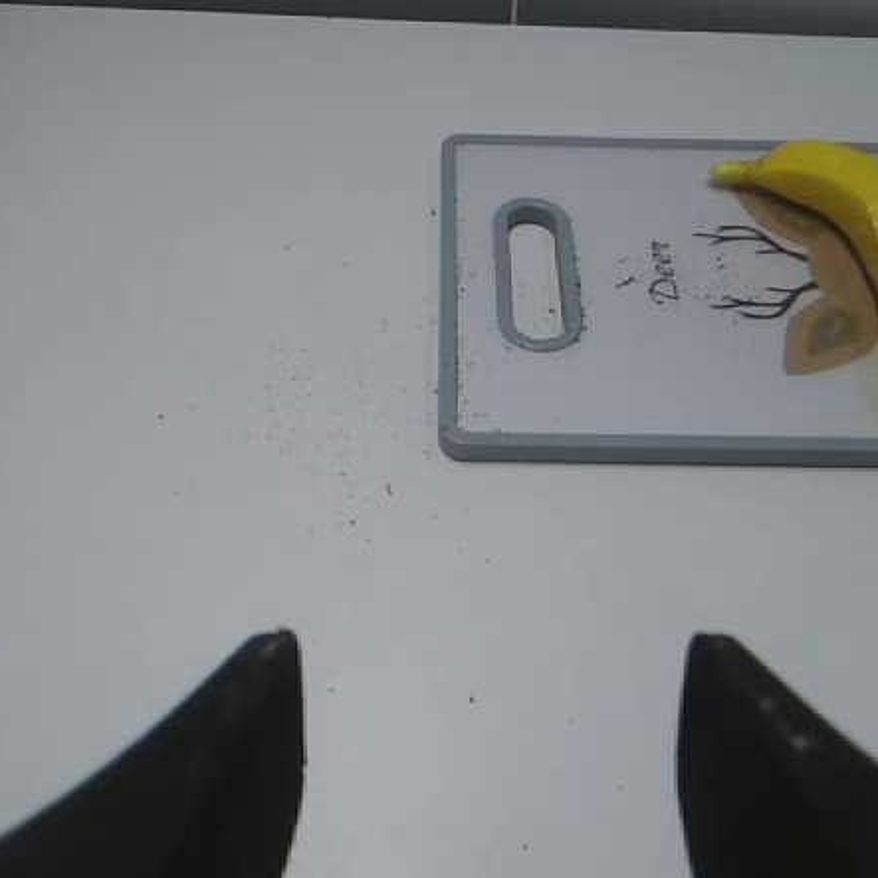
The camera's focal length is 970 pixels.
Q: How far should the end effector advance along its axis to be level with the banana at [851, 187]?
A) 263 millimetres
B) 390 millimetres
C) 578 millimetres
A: B
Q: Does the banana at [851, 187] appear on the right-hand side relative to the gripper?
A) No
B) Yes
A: B
